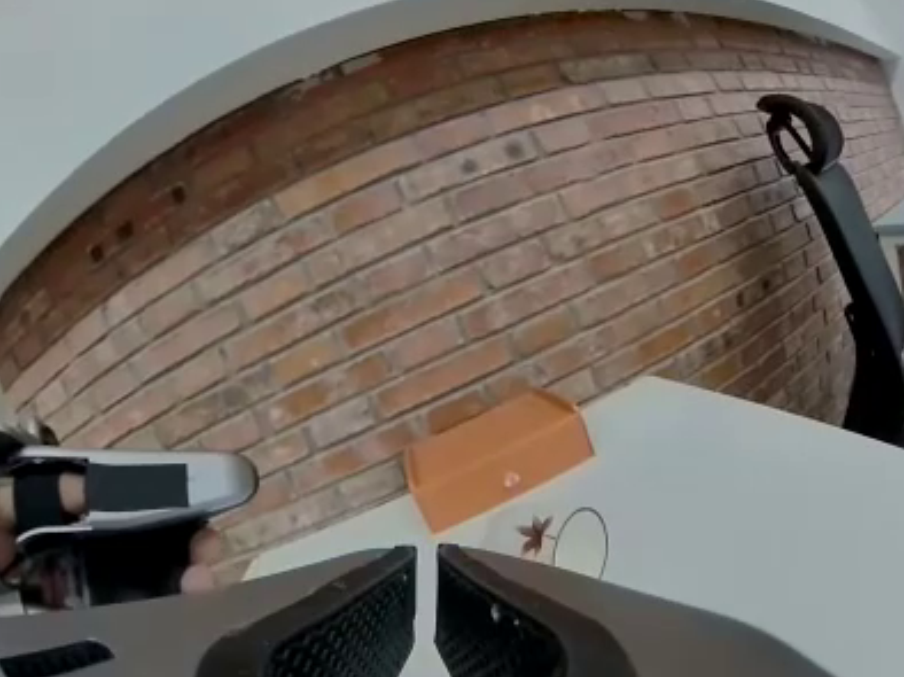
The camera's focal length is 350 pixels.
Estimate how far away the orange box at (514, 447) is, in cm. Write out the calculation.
Real size ≈ 23.4 cm
Endpoints: (414, 494), (579, 418)
Size in the image = sqrt((579 - 414)^2 + (494 - 418)^2) = 182 px
Distance = focal length * real size / size in the image = 350 * 23.4 / 182 = 45.0 cm
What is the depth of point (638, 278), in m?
0.550
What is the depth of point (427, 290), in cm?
52.8
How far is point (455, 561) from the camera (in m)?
0.094
